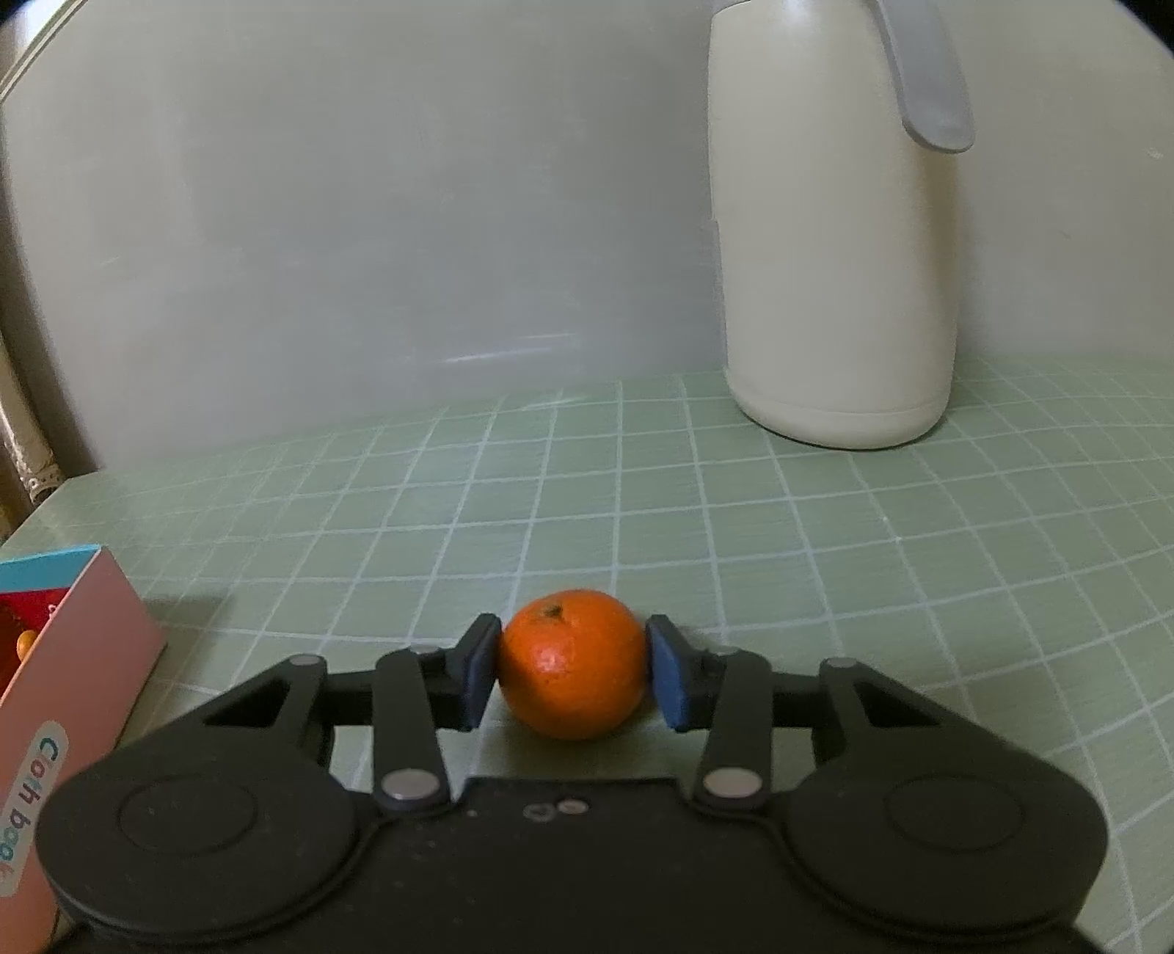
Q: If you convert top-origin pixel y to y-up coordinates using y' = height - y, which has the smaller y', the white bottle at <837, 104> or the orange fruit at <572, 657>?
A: the orange fruit
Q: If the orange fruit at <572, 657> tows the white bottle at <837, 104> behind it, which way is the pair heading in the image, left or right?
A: left
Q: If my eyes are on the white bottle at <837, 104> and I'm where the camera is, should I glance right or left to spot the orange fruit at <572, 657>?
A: left
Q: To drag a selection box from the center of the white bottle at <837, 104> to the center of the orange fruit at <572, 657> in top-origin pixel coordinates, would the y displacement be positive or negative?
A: positive
